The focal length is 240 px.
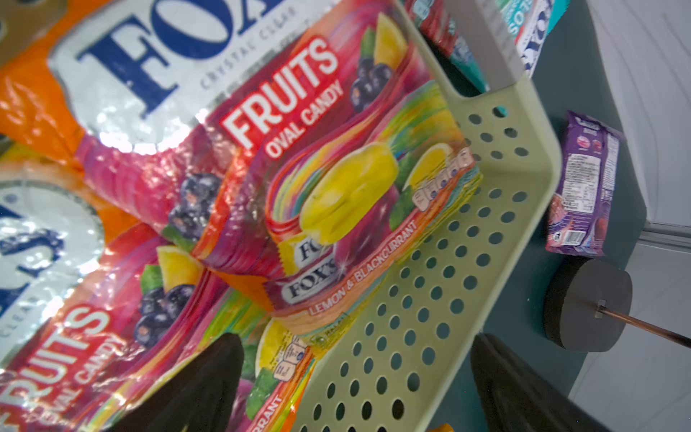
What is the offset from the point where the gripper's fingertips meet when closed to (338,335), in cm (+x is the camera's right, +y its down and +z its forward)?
(-0.8, 1.4, 4.0)

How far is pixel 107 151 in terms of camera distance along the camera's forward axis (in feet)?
0.23

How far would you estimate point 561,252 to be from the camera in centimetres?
29.9

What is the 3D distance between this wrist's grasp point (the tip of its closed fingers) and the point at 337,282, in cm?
2.9

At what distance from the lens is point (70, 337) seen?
0.09m

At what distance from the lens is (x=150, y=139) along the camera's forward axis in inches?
2.82

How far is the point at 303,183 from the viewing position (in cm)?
9.3

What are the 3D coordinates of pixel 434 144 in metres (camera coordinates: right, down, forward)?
(0.042, -0.032, 0.125)

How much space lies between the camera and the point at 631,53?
0.30 metres

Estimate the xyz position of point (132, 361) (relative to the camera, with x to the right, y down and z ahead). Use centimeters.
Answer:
(-8.8, 5.6, 9.7)

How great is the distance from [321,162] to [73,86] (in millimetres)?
70

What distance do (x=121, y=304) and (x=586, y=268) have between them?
463 mm

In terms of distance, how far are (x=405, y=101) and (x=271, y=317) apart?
118mm

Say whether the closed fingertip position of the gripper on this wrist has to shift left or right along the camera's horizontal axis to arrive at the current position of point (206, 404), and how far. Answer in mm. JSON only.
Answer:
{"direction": "left", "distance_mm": 41}

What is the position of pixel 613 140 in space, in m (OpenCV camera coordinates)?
(0.340, -0.086, 0.314)

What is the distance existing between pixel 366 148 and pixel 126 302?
0.363 feet

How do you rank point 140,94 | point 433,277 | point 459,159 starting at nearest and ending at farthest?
1. point 140,94
2. point 459,159
3. point 433,277

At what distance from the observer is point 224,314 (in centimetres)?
11.1

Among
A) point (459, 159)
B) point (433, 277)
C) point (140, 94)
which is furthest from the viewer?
point (433, 277)

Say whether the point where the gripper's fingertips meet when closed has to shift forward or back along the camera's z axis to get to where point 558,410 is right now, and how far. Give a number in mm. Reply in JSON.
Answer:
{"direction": "back", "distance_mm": 45}

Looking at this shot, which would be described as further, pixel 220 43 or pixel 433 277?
pixel 433 277

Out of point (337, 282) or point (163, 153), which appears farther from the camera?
point (337, 282)

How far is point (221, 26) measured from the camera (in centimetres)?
7.4

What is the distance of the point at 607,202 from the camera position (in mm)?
327

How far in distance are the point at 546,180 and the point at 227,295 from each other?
0.621ft
